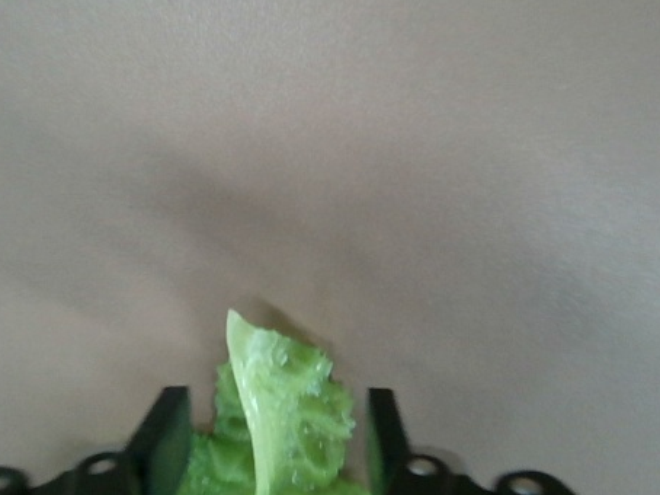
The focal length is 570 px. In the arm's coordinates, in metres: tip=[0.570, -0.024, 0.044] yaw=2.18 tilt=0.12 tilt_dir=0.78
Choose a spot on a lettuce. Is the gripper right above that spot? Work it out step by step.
Lettuce: pixel (278, 453)
Spot straight below the gripper: (279, 392)
Gap right in the picture ≈ -0.002 m
Gap up in the picture ≈ -0.027 m
Picture right, in the arm's axes = (cos(yaw), sin(yaw)) = (cos(2.18), sin(2.18)) = (-0.572, 0.820)
Picture up, in the arm's axes = (-sin(yaw), cos(yaw)) = (-0.820, -0.572)
Move = gap right × picture right + gap up × picture up = -0.002 × (-0.572, 0.820) + (-0.027) × (-0.820, -0.572) = (0.023, 0.014) m
Goal = tip + move = (0.570, -0.024) + (0.023, 0.014) = (0.593, -0.010) m
Length of the move = √(0.023² + 0.014²) = 0.027 m
Lined up (within 0.02 m)? 0.027 ≥ 0.02, so no
